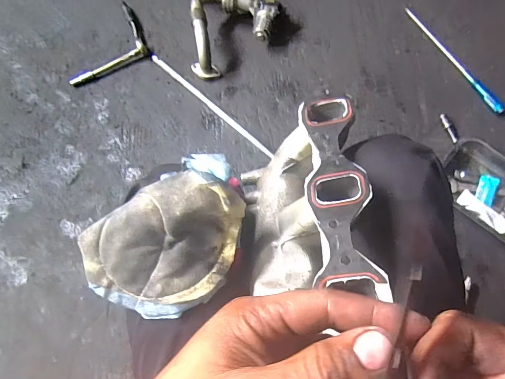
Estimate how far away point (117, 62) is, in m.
0.959
